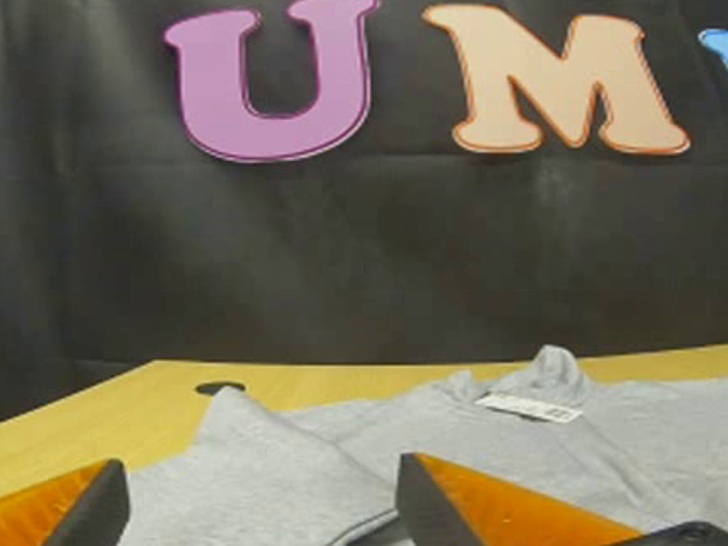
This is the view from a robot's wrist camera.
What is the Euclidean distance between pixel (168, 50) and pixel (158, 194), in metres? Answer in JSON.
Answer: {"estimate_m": 0.247}
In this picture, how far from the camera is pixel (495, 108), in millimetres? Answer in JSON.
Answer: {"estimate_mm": 693}
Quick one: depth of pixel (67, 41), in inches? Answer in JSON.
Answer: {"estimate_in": 26.6}
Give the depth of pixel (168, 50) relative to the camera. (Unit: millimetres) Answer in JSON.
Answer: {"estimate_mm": 697}
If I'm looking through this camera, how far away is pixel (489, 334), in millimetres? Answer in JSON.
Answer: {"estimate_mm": 706}
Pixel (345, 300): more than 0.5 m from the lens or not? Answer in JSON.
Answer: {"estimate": true}
